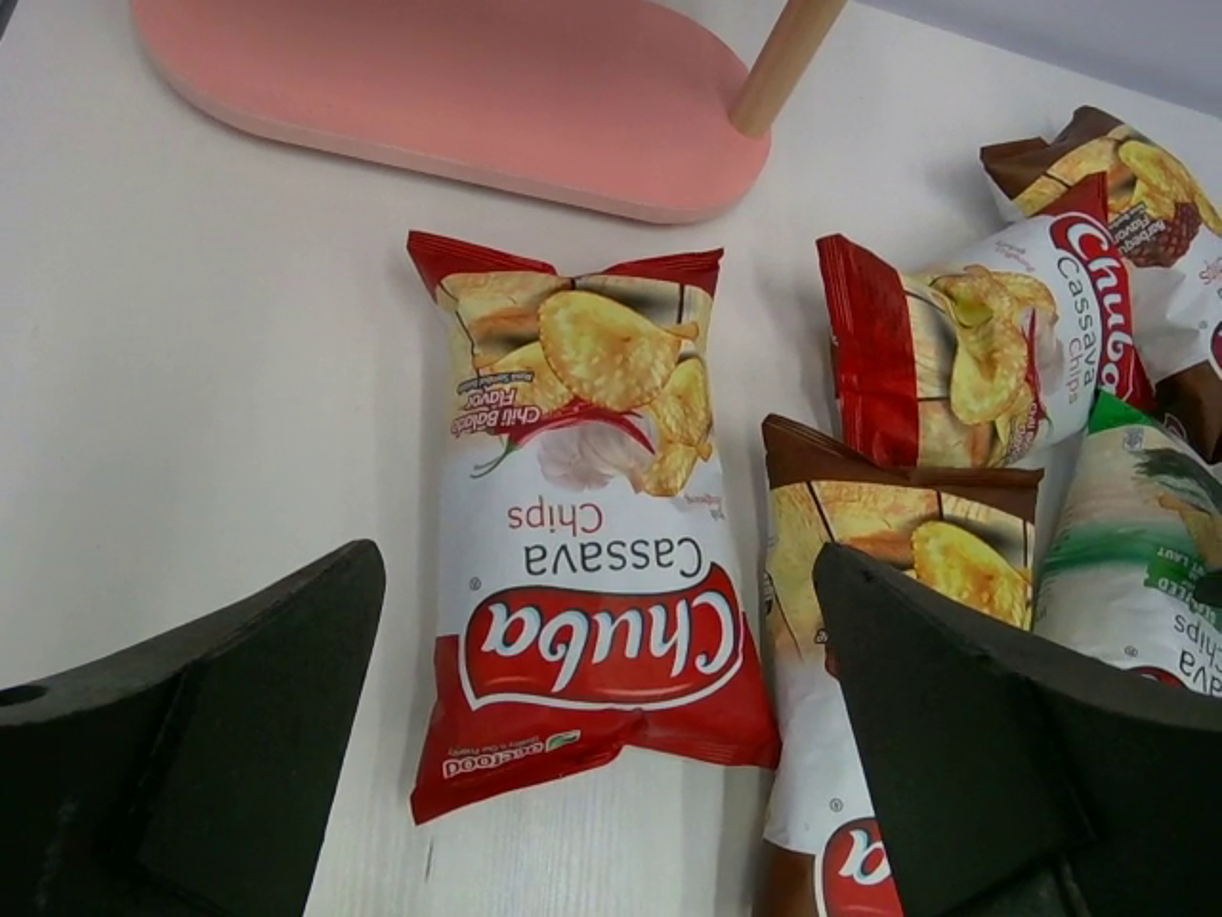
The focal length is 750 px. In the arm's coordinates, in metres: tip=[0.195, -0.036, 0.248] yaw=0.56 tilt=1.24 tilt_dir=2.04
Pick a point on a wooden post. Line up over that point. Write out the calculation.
Wooden post: pixel (774, 58)
Where the gripper would land: (488, 660)
Error right in the image ≈ 0.142 m
Error up in the image ≈ 0.361 m
Image right, in the arm's axes = (cos(yaw), sin(yaw)) = (cos(0.56), sin(0.56)) = (0.847, 0.531)
Image up, in the arm's axes = (-sin(yaw), cos(yaw)) = (-0.531, 0.847)
Move = error right × image right + error up × image up = 0.142 × (0.847, 0.531) + 0.361 × (-0.531, 0.847) = (-0.071, 0.381) m
Goal = tip + move = (0.195, -0.036) + (-0.071, 0.381) = (0.124, 0.345) m
Length of the move = √((-0.071)² + 0.381²) = 0.388 m
Lined up before the move (within 0.02 m)? 0.388 ≥ 0.02, so no
